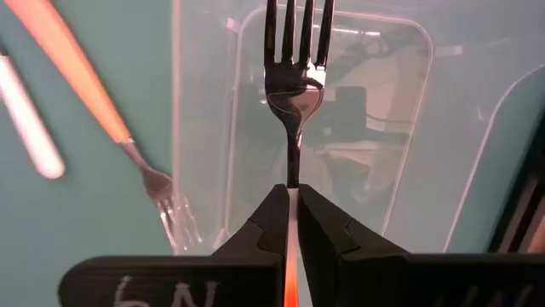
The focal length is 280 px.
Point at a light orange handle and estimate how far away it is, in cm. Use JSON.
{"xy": [37, 13], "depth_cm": 16.1}
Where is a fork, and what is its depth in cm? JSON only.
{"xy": [294, 79], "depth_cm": 9.8}
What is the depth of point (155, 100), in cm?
18.7
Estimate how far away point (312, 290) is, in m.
0.083
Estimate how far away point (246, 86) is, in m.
0.180
